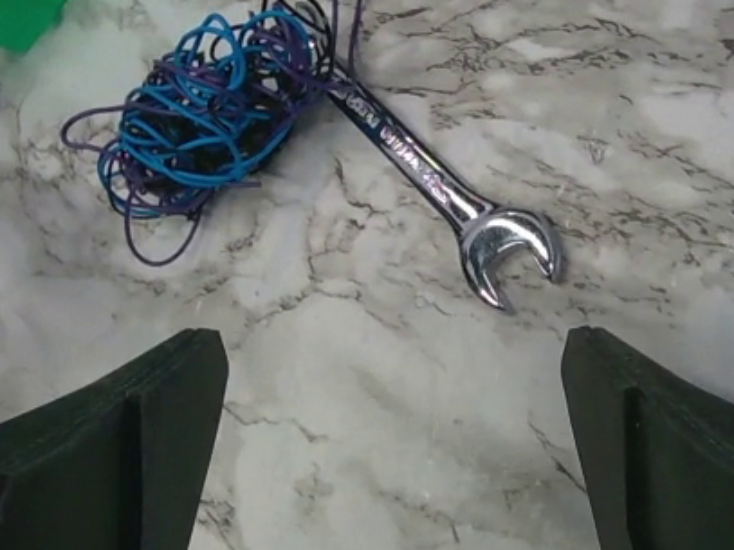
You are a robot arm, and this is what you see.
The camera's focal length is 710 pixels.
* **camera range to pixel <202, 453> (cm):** 13.7
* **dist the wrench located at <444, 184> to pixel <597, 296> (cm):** 5.9
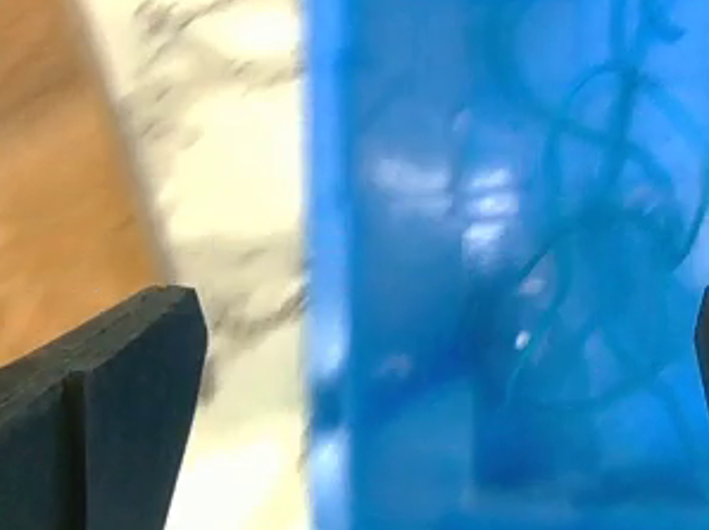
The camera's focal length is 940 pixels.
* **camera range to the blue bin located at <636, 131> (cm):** 30.0
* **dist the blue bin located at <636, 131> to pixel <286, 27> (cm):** 13.5
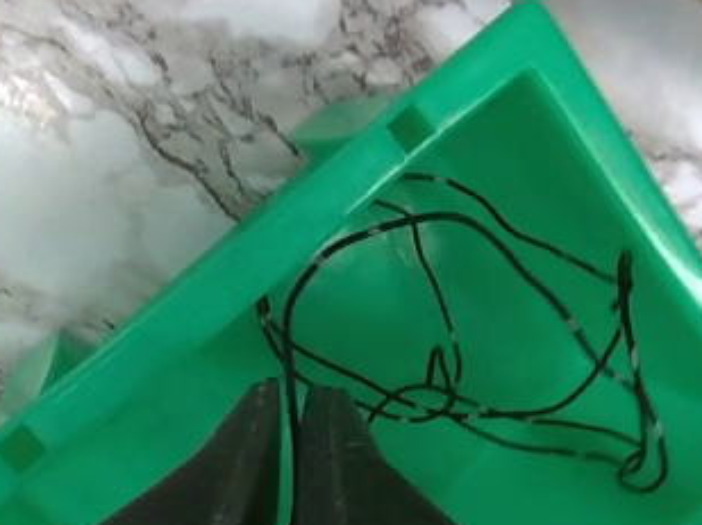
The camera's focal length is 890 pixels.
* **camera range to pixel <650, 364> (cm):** 22.2
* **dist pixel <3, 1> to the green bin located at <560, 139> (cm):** 13.5
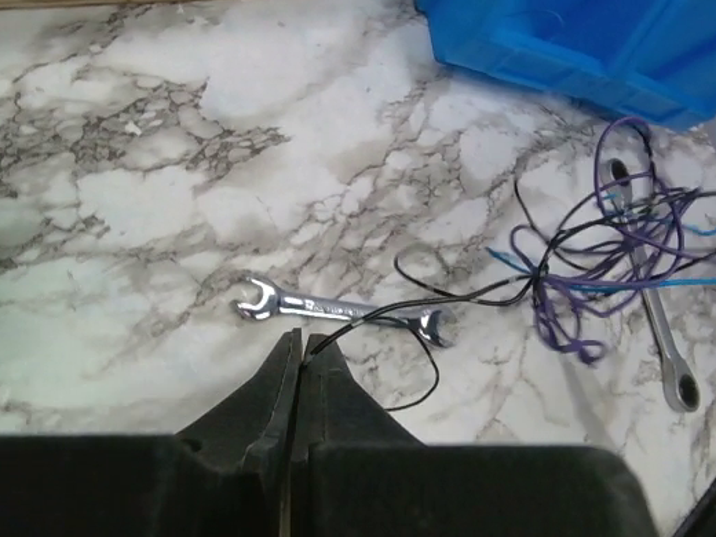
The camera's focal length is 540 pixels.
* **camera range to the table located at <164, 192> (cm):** 27.8
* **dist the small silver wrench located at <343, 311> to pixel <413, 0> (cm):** 26.5
